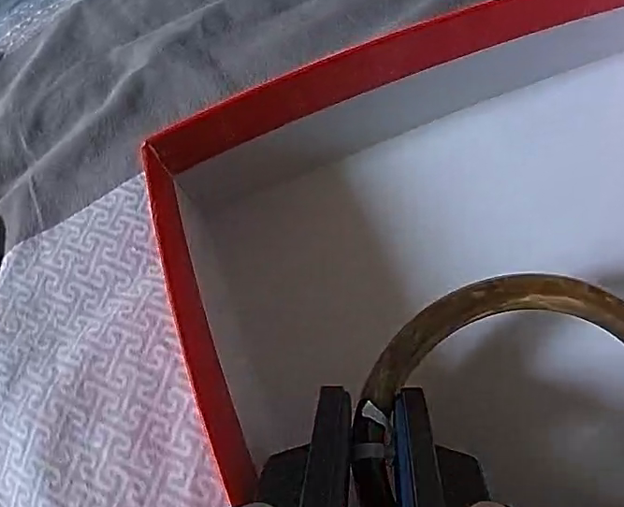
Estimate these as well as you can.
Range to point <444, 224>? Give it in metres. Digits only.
0.156
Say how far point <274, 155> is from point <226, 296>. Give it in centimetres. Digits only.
4.2
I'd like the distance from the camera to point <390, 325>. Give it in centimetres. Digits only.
14.3
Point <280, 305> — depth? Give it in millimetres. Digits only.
152
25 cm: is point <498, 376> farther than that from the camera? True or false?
False
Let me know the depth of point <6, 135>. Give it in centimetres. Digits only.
22.8
